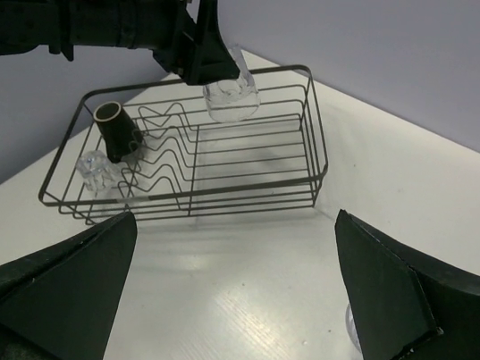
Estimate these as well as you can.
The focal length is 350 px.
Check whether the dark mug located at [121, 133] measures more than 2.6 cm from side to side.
yes
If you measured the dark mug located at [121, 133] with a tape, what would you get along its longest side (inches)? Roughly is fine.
approximately 4 in
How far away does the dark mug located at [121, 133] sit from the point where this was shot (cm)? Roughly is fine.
approximately 61 cm
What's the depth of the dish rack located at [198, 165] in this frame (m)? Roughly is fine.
approximately 0.63 m
